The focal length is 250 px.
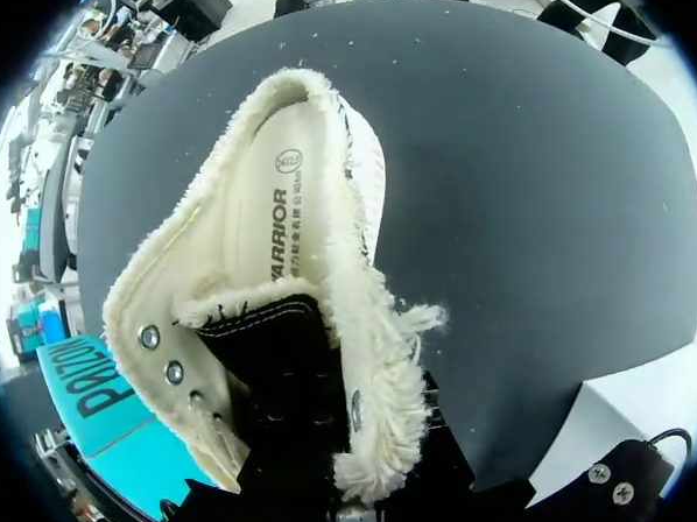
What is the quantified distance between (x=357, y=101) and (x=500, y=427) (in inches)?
10.52

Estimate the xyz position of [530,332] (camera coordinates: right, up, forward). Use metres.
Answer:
(0.124, -0.049, 0.129)

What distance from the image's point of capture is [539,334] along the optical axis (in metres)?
0.13

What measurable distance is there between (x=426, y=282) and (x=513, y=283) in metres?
0.06

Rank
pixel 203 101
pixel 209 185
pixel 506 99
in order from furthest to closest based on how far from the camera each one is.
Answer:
pixel 203 101 > pixel 506 99 > pixel 209 185

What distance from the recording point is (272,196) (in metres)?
0.10

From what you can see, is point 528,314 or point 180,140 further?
point 180,140

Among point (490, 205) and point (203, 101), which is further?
point (203, 101)

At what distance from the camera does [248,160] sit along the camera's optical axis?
10.3 centimetres

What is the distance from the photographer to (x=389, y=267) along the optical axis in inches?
5.77

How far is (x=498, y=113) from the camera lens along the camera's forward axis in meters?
0.12

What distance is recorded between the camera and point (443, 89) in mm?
131

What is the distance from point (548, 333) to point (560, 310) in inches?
0.73

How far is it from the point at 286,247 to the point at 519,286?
0.14 metres

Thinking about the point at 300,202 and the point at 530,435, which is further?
the point at 530,435

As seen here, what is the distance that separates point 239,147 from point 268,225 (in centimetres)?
4.2

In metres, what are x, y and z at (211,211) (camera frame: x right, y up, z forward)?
(-0.058, 0.021, 0.092)

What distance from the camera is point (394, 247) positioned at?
0.14 m

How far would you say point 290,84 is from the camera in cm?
9.2

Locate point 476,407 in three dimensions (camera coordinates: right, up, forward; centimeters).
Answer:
(9.2, -10.7, 13.9)

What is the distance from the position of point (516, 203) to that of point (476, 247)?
42 millimetres

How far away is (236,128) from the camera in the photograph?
0.321 feet

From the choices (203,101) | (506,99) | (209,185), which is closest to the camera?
(209,185)
